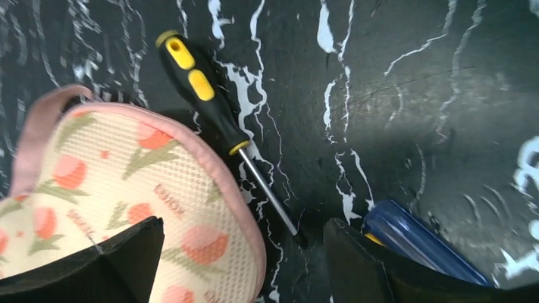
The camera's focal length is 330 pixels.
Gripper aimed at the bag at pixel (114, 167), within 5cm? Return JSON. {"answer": false}
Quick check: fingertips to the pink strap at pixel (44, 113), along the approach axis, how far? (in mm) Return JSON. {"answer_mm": 147}
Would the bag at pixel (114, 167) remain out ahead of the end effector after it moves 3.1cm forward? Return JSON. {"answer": true}
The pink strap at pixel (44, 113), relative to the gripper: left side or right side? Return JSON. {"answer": "left"}
